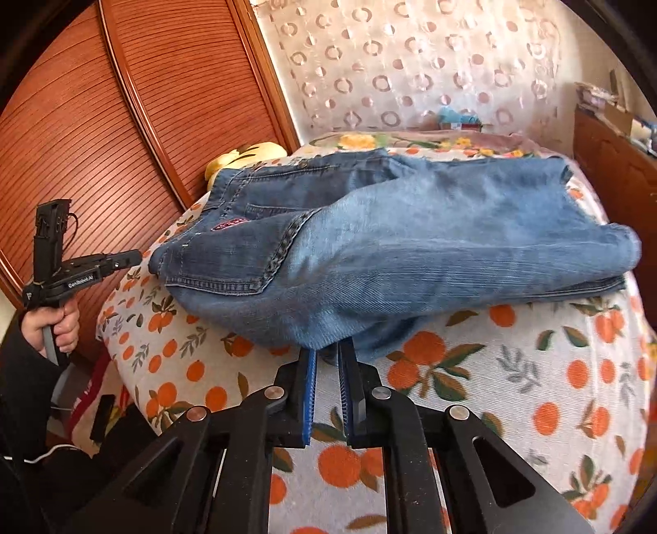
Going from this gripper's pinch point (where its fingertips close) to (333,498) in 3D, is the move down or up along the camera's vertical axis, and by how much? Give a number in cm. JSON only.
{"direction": "down", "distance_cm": 7.4}

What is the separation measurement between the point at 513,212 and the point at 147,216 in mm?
993

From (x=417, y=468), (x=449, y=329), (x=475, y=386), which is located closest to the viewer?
(x=417, y=468)

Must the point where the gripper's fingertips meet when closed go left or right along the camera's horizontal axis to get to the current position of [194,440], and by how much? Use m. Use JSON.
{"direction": "left", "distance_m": 0.038}

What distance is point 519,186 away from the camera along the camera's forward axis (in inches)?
7.57

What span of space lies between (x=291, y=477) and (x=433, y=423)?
9.1 centimetres

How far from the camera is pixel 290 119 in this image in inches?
75.98

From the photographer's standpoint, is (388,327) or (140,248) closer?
(388,327)

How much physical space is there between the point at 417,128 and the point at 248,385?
6.660 ft

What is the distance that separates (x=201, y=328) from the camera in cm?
20.9

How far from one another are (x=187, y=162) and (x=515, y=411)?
1087 millimetres

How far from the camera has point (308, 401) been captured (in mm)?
78

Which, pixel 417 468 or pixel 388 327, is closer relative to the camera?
pixel 417 468

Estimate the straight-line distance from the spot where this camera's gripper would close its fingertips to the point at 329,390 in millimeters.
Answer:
35

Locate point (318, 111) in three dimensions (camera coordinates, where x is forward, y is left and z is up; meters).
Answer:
(1.813, 0.071, 1.438)

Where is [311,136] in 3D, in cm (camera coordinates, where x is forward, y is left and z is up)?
(204.8, 14.7, 130.6)

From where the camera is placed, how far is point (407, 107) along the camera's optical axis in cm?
150.3

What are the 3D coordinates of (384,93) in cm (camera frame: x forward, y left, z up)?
(149.4, -42.8, 139.9)

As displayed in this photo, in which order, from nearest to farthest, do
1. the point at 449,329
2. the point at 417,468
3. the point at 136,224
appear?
the point at 417,468 → the point at 449,329 → the point at 136,224

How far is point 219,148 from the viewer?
91.6cm

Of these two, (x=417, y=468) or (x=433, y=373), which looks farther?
(x=433, y=373)

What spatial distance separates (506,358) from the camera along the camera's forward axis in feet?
0.39

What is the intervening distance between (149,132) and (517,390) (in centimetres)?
107.0

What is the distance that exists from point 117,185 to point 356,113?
69.96 inches

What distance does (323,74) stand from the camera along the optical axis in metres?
1.53

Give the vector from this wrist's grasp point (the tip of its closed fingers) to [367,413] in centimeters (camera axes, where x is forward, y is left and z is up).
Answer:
(-5.6, -1.2, -0.6)

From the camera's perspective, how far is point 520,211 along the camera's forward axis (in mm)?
174
